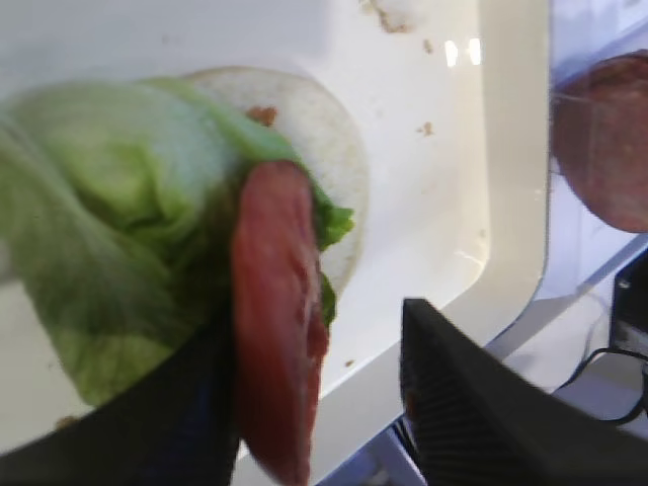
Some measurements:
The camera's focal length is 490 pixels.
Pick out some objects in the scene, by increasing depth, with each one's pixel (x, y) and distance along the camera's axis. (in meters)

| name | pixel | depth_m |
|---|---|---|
| green lettuce leaf | [118, 201] | 0.107 |
| round bread slice | [325, 136] | 0.150 |
| white tray | [450, 111] | 0.193 |
| dark red round object | [599, 145] | 0.202 |

